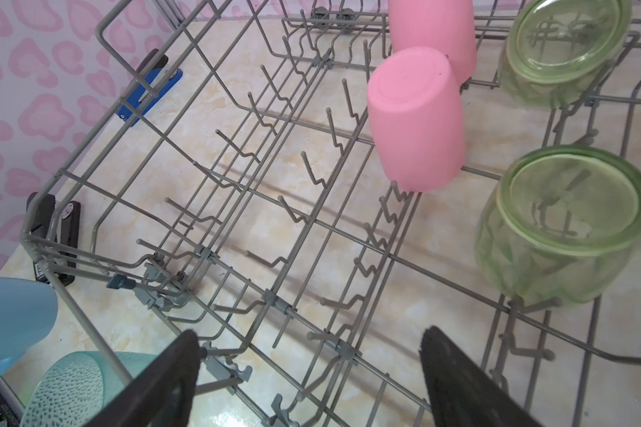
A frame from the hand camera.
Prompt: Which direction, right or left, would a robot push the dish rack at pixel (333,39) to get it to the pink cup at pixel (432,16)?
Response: right

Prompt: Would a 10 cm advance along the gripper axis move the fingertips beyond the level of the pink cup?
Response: no

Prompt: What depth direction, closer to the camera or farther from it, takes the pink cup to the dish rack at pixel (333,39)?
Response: farther

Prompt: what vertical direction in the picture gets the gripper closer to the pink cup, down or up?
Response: up

